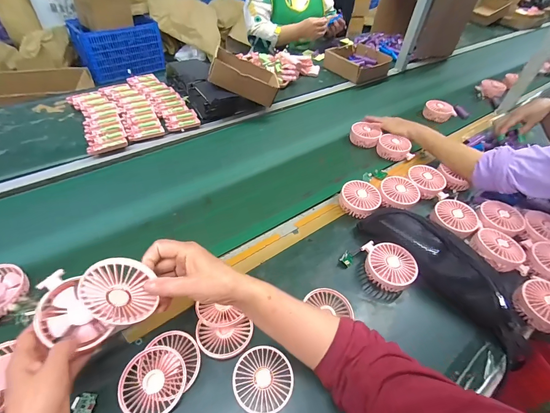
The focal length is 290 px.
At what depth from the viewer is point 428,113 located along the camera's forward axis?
986 millimetres

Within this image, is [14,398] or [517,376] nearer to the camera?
[14,398]

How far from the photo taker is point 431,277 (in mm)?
529

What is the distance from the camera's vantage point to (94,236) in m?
0.709

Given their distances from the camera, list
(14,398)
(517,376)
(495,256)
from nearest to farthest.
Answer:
(14,398) < (495,256) < (517,376)

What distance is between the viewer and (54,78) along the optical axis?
122.6 cm

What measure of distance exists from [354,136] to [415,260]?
438 millimetres

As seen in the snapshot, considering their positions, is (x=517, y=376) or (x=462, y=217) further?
(x=517, y=376)

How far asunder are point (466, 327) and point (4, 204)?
0.959 metres

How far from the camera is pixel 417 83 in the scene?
1.239m

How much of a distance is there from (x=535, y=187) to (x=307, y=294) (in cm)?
52.1

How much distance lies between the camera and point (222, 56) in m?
0.981

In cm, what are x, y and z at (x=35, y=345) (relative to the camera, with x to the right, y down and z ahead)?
(-29.0, 16.9, 34.6)

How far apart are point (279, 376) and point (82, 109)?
0.927 meters

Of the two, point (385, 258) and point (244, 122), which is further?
point (244, 122)

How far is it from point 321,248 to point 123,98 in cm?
80.1

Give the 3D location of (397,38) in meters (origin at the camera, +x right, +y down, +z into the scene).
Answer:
(0.595, -0.810, 1.383)

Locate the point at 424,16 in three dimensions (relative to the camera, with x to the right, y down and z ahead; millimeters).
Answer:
(617, -785, 1182)

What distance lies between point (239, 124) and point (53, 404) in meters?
0.756

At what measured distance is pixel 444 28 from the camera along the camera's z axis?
4.226 ft

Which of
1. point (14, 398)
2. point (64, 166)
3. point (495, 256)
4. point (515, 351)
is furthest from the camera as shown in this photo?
point (64, 166)

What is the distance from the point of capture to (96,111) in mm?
873

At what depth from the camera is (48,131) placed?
79.5 cm
